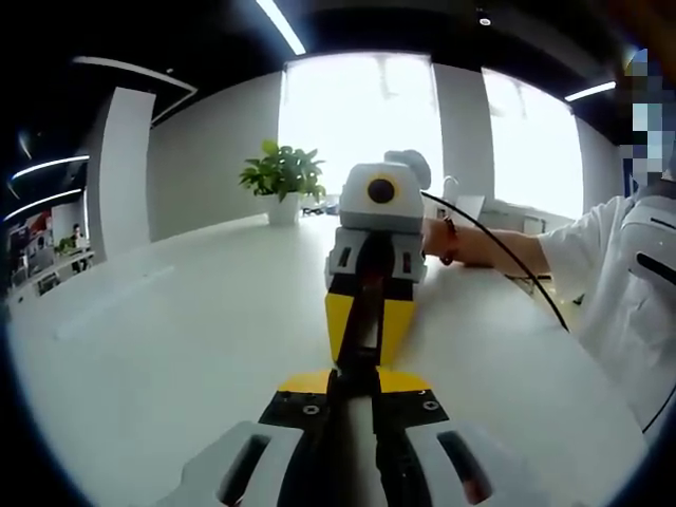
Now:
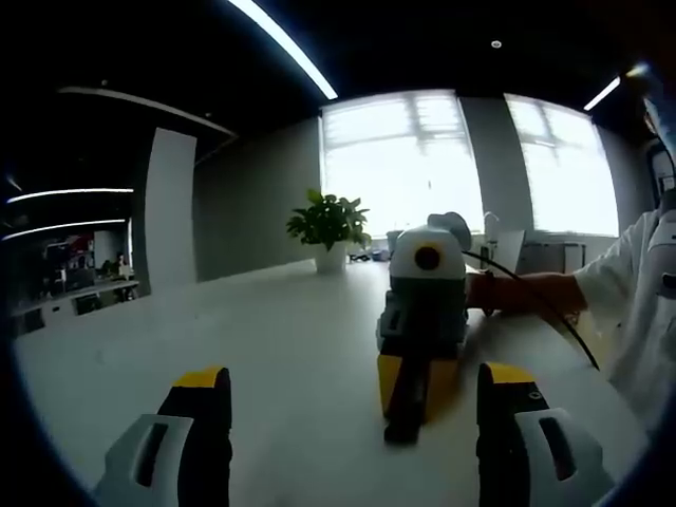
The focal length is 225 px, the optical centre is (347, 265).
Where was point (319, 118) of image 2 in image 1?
[283, 73]
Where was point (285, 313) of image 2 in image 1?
[234, 263]
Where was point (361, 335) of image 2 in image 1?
[311, 281]
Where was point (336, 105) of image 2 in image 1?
[303, 60]
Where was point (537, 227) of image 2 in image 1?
[496, 197]
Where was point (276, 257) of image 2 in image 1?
[230, 213]
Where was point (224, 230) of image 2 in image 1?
[179, 189]
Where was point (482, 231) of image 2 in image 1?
[441, 194]
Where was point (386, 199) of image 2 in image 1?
[344, 155]
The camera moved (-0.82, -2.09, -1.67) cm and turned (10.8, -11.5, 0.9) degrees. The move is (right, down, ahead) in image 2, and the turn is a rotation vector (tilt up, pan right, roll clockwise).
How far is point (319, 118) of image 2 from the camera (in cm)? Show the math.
In image 1: (283, 73)
Lens distortion: too large to triangulate
Depth ≈ 236.3 cm
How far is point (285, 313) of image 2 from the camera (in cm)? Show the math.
In image 1: (234, 263)
Lens distortion: too large to triangulate
Depth ≈ 42.3 cm
